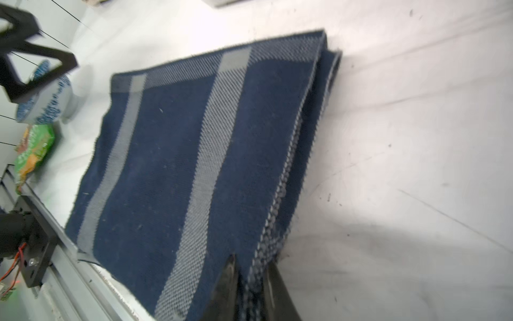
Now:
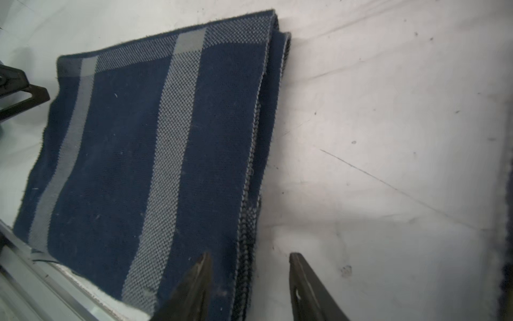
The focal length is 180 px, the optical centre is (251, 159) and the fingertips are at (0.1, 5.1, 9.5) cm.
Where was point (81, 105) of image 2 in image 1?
[129, 119]
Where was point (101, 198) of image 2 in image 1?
[144, 208]
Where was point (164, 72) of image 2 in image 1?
[208, 89]
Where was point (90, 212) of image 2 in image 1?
[132, 221]
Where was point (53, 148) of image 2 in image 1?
[103, 157]
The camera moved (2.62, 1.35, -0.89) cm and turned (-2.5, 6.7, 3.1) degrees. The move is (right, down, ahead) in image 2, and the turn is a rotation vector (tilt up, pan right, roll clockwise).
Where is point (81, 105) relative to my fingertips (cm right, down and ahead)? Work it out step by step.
Match in image 1: (129, 119)
Lens distortion: small, but non-square pixels can throw off triangulation
Depth by eye ≈ 20.0 cm
Right of the camera ≈ -19.0 cm
Down from the camera ≈ -5.6 cm
Offset = (right, down, depth) - fingertips = (-19.0, -5.6, 20.0) - (0.1, 5.1, 9.5) = (-19.1, -10.7, 10.5) cm
If I closed now, would that point be between the fingertips? no
